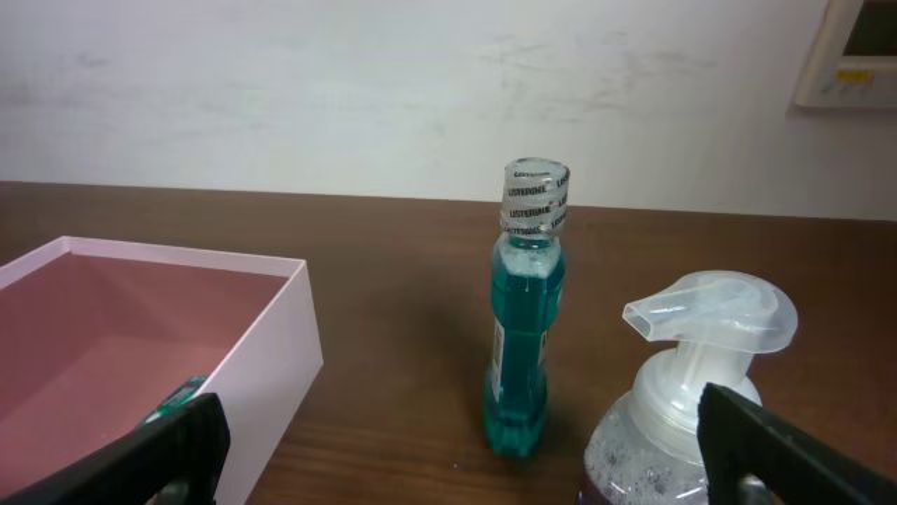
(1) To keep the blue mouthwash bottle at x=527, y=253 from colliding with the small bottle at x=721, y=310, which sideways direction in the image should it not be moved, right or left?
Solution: right
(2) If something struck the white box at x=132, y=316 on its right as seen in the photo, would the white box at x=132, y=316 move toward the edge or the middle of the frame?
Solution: the edge
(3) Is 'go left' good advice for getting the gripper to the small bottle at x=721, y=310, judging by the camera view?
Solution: no
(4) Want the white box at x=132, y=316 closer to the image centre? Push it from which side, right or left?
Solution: left
